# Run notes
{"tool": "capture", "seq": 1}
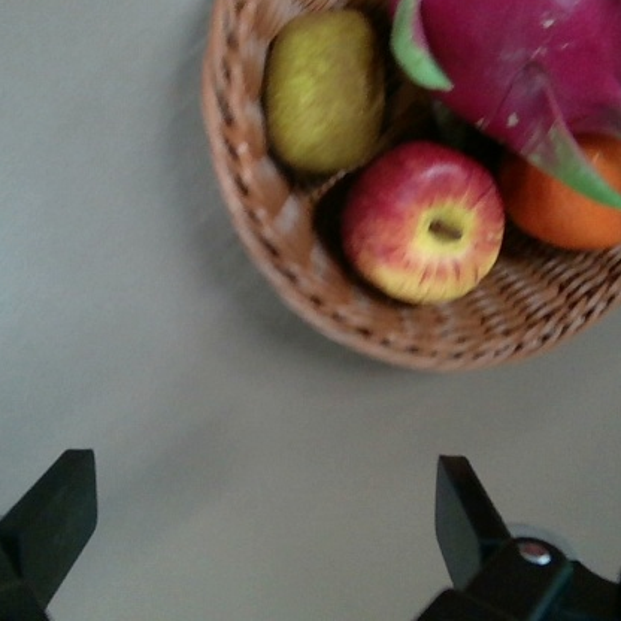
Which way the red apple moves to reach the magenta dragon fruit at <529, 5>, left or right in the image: right.
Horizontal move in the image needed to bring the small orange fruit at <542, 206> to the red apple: left.
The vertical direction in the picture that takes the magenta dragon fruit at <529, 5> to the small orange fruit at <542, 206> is down.
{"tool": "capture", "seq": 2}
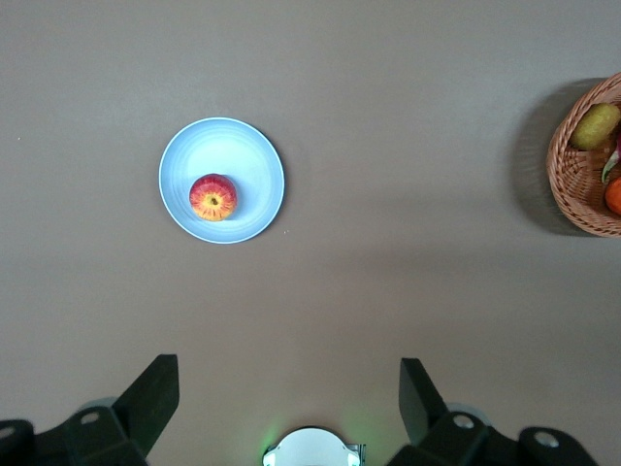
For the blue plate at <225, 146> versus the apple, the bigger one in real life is the blue plate.
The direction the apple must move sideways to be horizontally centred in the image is right.
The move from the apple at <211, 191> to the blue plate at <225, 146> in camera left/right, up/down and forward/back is 1.0 cm right, 7.8 cm up and 4.3 cm forward.
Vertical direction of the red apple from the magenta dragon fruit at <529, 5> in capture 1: down
